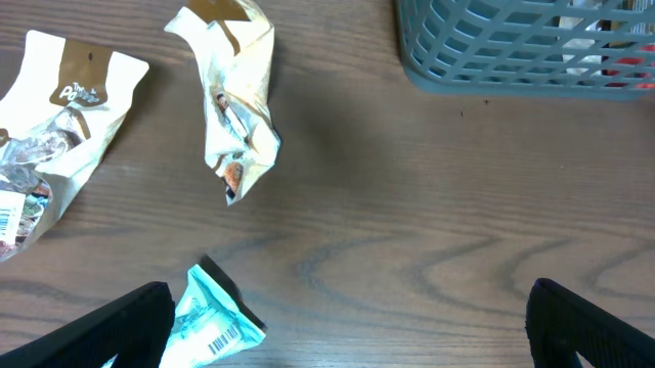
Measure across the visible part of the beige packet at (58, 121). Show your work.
Physical size ≈ 20.5 cm
Endpoints: (3, 260), (89, 45)
Size in the image = √((89 − 3)² + (260 − 45)²) = 232 px
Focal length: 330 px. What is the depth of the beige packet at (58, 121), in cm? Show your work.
Distance = focal length × physical size / size in the image = 330 × 20.5 / 232 = 29.2 cm
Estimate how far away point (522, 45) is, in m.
0.282
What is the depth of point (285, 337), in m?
0.298
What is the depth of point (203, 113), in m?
0.346
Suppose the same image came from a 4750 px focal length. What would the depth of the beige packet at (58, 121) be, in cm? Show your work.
Distance = focal length × physical size / size in the image = 4750 × 20.5 / 232 = 419.7 cm
